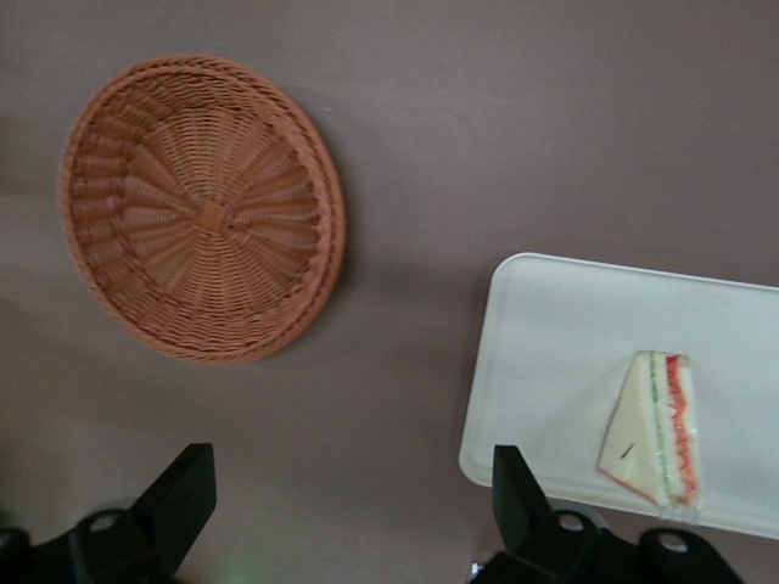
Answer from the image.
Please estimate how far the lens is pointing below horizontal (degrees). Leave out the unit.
74
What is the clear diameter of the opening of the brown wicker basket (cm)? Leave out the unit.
27.3
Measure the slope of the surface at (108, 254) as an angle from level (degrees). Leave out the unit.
57
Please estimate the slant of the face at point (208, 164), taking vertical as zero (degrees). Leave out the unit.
85
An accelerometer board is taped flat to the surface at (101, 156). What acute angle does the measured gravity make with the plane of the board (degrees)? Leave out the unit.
30
